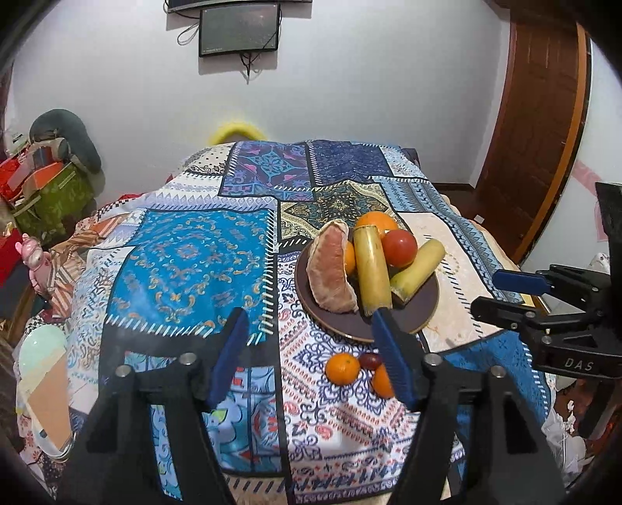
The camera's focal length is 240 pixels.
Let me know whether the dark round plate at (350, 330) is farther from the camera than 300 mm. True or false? false
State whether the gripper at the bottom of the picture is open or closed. The gripper is open, with its two blue-tipped fingers apart.
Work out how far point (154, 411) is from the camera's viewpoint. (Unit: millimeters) roughly 163 mm
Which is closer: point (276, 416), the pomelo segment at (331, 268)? point (276, 416)
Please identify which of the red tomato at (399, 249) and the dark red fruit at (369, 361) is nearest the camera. the dark red fruit
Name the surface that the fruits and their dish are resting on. They are on a large surface covered with a patchwork-patterned cloth.
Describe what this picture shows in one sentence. A fisheye view of a room shows black and blue robot grippers near a dark round plate holding a peeled citrus segment, a tomato, orange fruits and two long yellowish items, with more small fruits lying on a patterned patchwork cloth.
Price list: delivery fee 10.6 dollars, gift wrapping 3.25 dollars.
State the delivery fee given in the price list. The delivery fee is 10.6 dollars.
